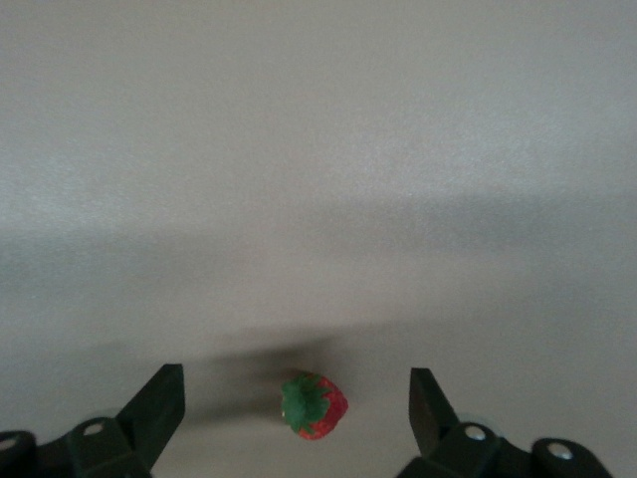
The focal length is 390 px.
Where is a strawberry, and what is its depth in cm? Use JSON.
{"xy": [315, 403], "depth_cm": 18.3}
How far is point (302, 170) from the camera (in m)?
0.199
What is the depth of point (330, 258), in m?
0.203
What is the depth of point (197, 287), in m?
0.196
